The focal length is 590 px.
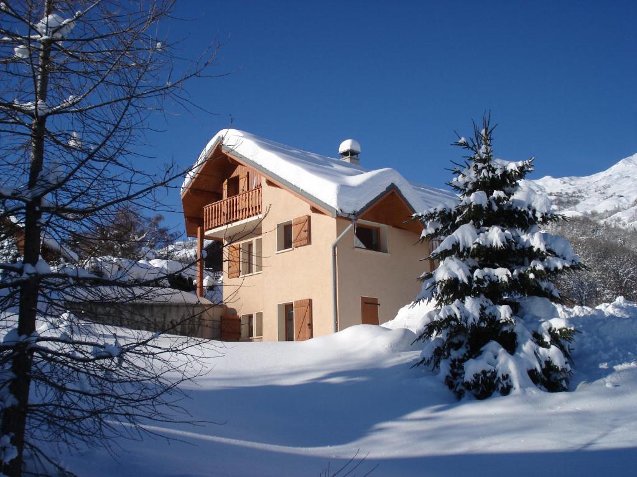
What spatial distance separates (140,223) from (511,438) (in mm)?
4941

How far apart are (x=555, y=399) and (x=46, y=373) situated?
653 centimetres

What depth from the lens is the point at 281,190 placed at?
18672 mm

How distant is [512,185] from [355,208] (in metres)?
6.39

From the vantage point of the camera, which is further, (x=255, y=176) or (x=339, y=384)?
(x=255, y=176)

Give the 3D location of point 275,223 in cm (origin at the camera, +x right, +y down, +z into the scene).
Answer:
(-136, -47, 1867)

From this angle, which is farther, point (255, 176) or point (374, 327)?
point (255, 176)

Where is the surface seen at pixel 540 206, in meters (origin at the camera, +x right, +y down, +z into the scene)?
(3.50, -0.51, 9.26)

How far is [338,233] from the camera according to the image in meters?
16.6

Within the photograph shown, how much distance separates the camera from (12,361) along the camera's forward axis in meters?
3.80

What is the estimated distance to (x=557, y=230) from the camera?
48062 millimetres

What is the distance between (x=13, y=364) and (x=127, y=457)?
1.59 m

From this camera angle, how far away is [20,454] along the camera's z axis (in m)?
3.67

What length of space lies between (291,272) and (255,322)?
8.87 feet

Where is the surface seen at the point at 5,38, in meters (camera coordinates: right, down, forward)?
(-2.21, -1.41, 4.14)

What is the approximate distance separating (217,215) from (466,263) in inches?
517

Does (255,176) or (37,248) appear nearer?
(37,248)

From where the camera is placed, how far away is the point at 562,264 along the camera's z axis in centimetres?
870

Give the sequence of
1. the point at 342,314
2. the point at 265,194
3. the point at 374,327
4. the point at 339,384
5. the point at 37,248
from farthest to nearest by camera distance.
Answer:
1. the point at 265,194
2. the point at 342,314
3. the point at 374,327
4. the point at 339,384
5. the point at 37,248

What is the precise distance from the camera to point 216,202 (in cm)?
2086

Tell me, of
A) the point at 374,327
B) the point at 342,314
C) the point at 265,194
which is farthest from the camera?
the point at 265,194

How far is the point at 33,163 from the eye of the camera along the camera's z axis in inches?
163

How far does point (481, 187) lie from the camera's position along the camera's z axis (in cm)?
975
